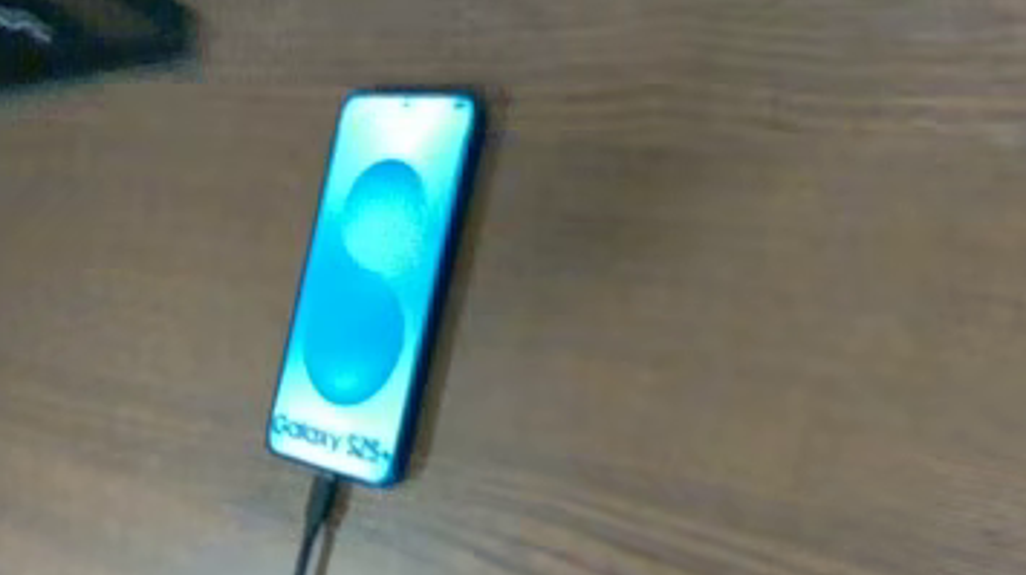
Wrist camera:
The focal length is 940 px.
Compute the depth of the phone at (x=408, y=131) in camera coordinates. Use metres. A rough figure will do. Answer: about 0.38 m
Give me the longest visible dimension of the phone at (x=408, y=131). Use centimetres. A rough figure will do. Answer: about 16 cm
